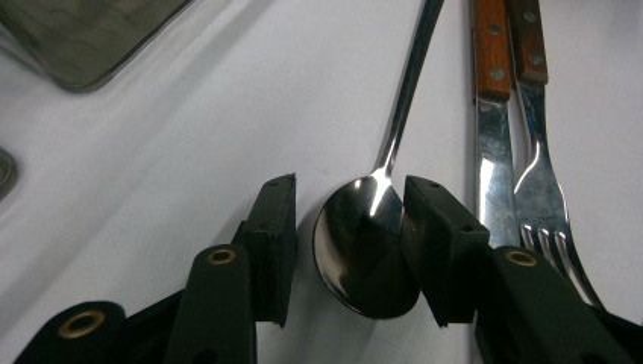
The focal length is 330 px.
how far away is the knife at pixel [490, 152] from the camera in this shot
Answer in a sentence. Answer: I'd estimate 127 mm.
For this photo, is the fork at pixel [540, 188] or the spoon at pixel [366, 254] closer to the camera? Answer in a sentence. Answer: I'd say the spoon.
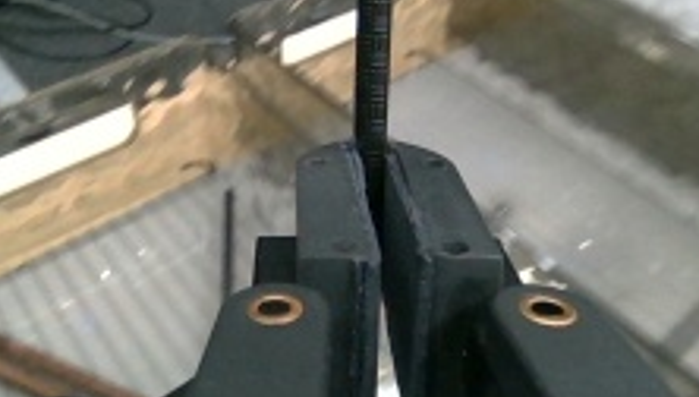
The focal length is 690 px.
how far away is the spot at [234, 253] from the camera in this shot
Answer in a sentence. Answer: I'd estimate 315 mm.
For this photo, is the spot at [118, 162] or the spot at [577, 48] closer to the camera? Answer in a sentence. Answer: I'd say the spot at [118, 162].
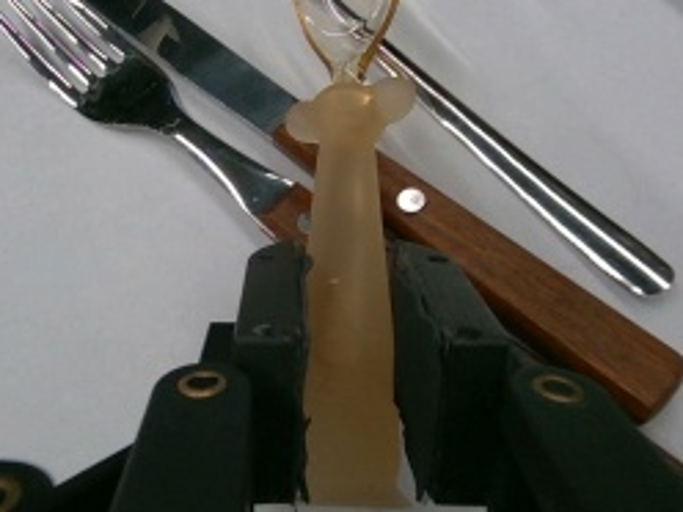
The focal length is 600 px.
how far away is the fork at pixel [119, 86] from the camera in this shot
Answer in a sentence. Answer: I'd estimate 150 mm.
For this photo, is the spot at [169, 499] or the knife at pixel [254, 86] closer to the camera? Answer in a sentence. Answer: I'd say the spot at [169, 499].
